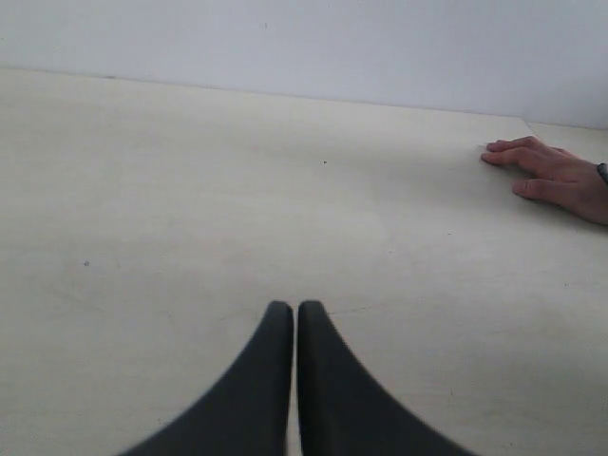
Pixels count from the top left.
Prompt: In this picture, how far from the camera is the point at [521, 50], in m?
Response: 0.617 metres.

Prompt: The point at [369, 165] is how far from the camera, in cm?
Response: 51.9 centimetres.

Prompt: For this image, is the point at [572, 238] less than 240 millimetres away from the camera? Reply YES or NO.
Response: NO.

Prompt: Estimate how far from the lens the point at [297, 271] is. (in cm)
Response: 37.1 centimetres.

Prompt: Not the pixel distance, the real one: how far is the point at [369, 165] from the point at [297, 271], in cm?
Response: 19.3 centimetres.

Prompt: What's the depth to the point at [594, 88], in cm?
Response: 65.3 centimetres.

